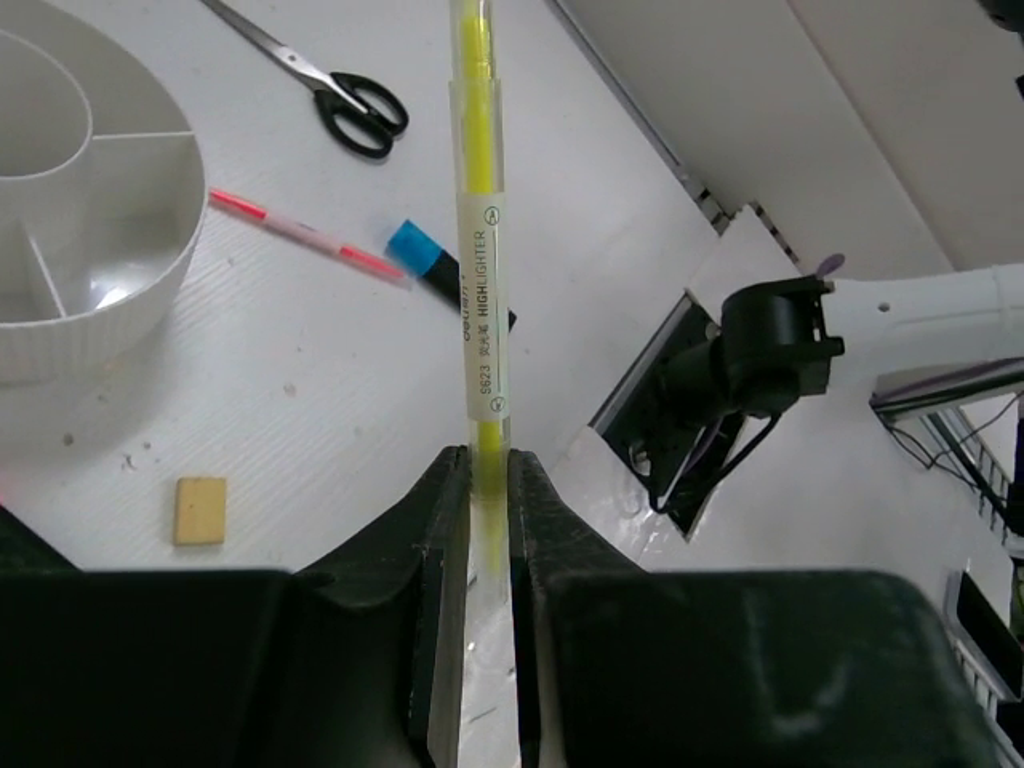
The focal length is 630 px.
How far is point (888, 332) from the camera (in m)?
0.401
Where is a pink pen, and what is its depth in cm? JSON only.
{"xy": [276, 223], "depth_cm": 38.1}
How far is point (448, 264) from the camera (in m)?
0.437
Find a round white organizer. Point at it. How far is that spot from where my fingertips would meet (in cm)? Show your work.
Where the fingertips would meet: pixel (491, 461), depth ~ 14.9 cm
Round white organizer: pixel (90, 159), depth ~ 23.5 cm
Forward = object depth - fingertip depth = 23.5 - 14.9 = 8.6 cm
Right of the fingertips ~ -15.6 cm
Down from the fingertips ~ -10.5 cm
Total distance = sqrt(forward**2 + right**2 + down**2) = sqrt(8.6**2 + (-15.6)**2 + (-10.5)**2) = 20.7 cm
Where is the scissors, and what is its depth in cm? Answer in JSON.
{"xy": [343, 108], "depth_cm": 43.2}
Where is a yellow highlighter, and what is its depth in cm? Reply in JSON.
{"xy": [474, 84], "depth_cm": 12.1}
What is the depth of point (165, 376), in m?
0.326
